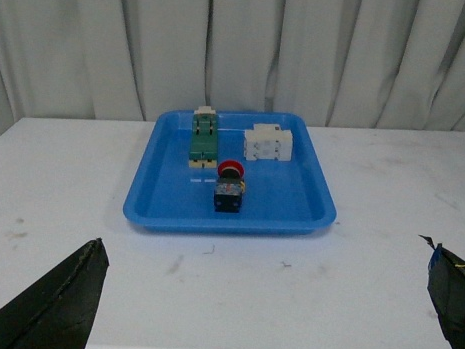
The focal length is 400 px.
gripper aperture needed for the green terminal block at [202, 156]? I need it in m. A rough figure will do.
0.04

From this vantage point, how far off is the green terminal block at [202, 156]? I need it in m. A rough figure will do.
0.61

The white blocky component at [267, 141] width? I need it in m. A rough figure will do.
0.08

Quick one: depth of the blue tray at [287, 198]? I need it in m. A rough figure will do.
0.56

